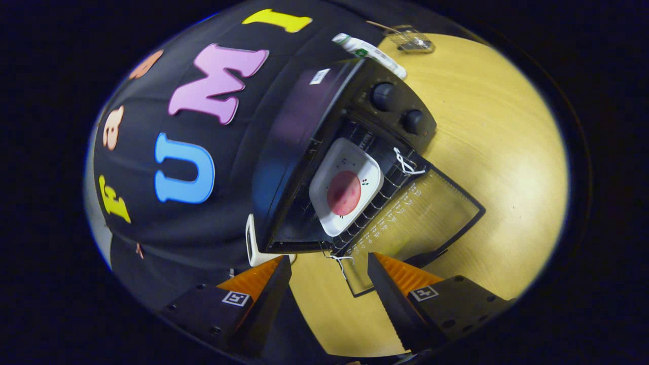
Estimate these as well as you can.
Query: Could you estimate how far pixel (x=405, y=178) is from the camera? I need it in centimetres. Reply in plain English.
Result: Depth: 21.4 cm.
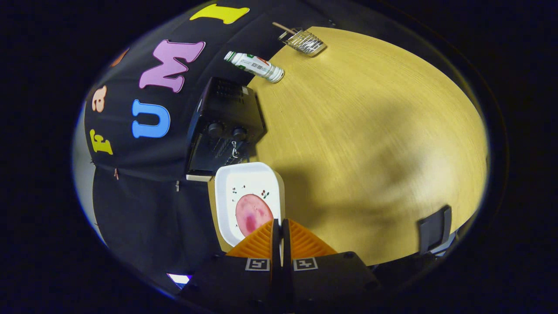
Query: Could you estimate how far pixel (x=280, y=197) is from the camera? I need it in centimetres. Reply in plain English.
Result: Depth: 14.9 cm.
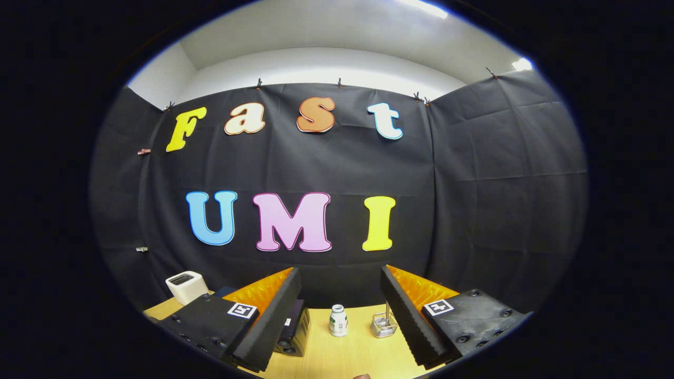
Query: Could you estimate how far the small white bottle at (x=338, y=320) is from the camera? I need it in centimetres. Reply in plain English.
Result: Depth: 43.7 cm.
